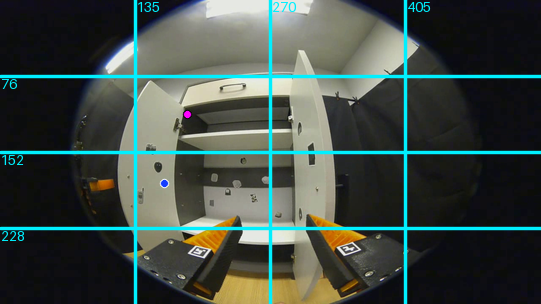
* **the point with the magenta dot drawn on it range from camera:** 566 mm
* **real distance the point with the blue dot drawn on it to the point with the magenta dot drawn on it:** 402 mm
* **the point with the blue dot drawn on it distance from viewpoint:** 399 mm
